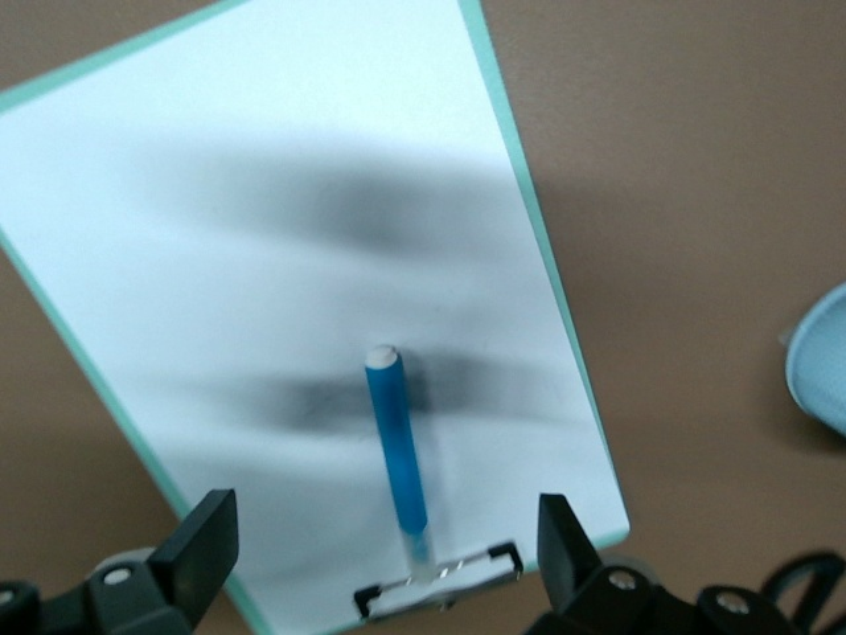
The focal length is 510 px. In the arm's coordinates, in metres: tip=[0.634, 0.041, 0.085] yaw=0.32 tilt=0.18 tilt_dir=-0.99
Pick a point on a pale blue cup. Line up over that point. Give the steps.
Pale blue cup: pixel (822, 364)
Where the gripper would land: (393, 400)
Error right in the picture ≈ 0.197 m
Error up in the picture ≈ 0.016 m
Picture right, in the arm's axes = (cos(yaw), sin(yaw)) = (cos(0.32), sin(0.32)) = (0.949, 0.315)
Picture up, in the arm's axes = (-sin(yaw), cos(yaw)) = (-0.315, 0.949)
Move = error right × picture right + error up × picture up = 0.197 × (0.949, 0.315) + 0.016 × (-0.315, 0.949) = (0.182, 0.077) m
Target = tip + move = (0.634, 0.041) + (0.182, 0.077) = (0.816, 0.118) m
Length of the move = √(0.182² + 0.077²) = 0.198 m
Lined up before moving (within 0.02 m)? 0.198 ≥ 0.02, so no
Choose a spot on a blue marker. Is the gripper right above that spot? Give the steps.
Blue marker: pixel (398, 445)
Where the gripper would land: (393, 400)
Error right in the picture ≈ 0.002 m
Error up in the picture ≈ -0.024 m
Picture right, in the arm's axes = (cos(yaw), sin(yaw)) = (cos(0.32), sin(0.32)) = (0.949, 0.315)
Picture up, in the arm's axes = (-sin(yaw), cos(yaw)) = (-0.315, 0.949)
Move = error right × picture right + error up × picture up = 0.002 × (0.949, 0.315) + (-0.024) × (-0.315, 0.949) = (0.009, -0.022) m
Target = tip + move = (0.634, 0.041) + (0.009, -0.022) = (0.643, 0.019) m
Length of the move = √(0.009² + (-0.022)²) = 0.024 m
Lined up (within 0.02 m)? 0.024 ≥ 0.02, so no
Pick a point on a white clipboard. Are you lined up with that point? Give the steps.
White clipboard: pixel (292, 250)
Where the gripper would land: (393, 400)
Error right in the picture ≈ -0.042 m
Error up in the picture ≈ 0.069 m
Picture right, in the arm's axes = (cos(yaw), sin(yaw)) = (cos(0.32), sin(0.32)) = (0.949, 0.315)
Picture up, in the arm's axes = (-sin(yaw), cos(yaw)) = (-0.315, 0.949)
Move = error right × picture right + error up × picture up = -0.042 × (0.949, 0.315) + 0.069 × (-0.315, 0.949) = (-0.062, 0.052) m
Target = tip + move = (0.634, 0.041) + (-0.062, 0.052) = (0.572, 0.093) m
Length of the move = √((-0.062)² + 0.052²) = 0.081 m
Lined up (within 0.02 m)? 0.081 ≥ 0.02, so no
